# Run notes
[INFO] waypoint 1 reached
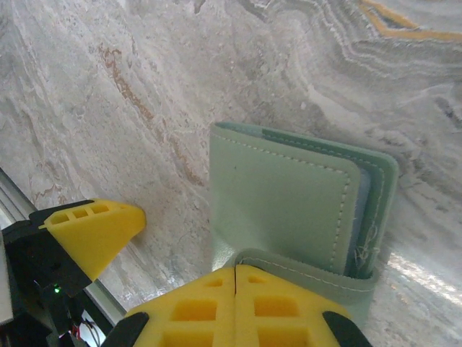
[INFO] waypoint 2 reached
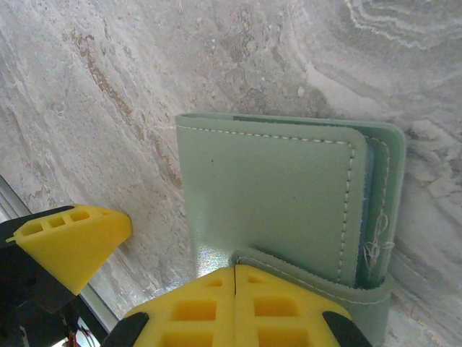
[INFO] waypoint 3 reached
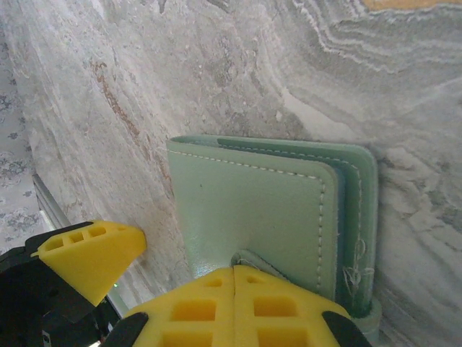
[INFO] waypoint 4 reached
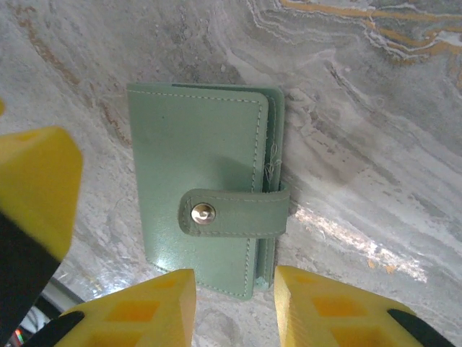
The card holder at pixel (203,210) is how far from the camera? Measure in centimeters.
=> 11.6 centimeters.
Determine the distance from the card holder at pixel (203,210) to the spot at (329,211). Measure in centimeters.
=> 5.7 centimeters.
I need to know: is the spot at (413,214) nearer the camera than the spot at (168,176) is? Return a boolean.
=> True
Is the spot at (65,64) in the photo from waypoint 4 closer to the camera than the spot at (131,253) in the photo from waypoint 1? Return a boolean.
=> True
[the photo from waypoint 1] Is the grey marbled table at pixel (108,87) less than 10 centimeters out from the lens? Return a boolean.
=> False
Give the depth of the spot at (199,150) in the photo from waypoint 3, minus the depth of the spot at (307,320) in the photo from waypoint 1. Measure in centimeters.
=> 3.6 centimeters.
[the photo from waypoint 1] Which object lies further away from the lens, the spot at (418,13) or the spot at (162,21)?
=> The spot at (162,21).
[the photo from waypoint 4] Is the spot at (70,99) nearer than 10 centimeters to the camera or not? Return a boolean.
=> False
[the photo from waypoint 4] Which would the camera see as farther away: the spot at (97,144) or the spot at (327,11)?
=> The spot at (97,144).
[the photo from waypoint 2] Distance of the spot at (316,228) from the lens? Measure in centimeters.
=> 7.6 centimeters.
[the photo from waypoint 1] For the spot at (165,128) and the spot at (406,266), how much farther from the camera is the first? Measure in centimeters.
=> 6.7 centimeters.
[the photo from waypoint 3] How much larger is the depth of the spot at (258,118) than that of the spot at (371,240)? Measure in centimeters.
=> 2.5 centimeters.
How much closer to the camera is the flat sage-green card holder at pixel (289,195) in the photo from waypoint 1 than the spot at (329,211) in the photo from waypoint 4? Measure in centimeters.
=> 4.1 centimeters.
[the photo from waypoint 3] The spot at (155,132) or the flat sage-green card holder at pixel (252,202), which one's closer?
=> The flat sage-green card holder at pixel (252,202).
